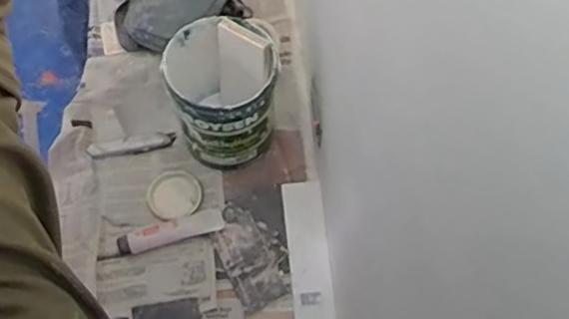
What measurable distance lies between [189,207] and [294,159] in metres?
0.220

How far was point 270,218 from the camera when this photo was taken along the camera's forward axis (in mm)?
1070

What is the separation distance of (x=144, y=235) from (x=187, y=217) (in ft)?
0.261

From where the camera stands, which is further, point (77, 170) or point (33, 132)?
point (33, 132)

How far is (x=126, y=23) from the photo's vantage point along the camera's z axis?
3.872 ft

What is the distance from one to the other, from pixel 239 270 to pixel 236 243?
47 millimetres

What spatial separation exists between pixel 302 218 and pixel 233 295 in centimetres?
18.6

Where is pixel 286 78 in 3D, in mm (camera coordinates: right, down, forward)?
(5, -166, 1215)

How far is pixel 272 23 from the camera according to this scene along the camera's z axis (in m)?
1.227

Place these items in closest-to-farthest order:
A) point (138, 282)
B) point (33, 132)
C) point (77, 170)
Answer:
point (138, 282), point (77, 170), point (33, 132)

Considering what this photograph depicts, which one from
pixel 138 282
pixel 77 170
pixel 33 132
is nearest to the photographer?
pixel 138 282

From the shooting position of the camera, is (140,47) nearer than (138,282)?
No

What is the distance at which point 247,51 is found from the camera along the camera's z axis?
3.545ft

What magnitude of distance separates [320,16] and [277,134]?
0.283 meters

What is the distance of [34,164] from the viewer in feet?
0.935

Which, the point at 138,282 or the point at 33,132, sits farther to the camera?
the point at 33,132

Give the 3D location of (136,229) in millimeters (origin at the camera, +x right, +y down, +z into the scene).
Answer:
(-254, 121, 1021)

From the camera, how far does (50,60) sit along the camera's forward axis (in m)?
2.294

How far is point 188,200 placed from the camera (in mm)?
1060

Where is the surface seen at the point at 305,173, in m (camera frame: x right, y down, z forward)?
(0.040, 0.027, 1.115)

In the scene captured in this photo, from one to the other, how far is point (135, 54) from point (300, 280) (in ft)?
1.838

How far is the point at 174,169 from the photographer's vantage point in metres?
1.098

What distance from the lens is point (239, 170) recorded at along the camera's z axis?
1108mm
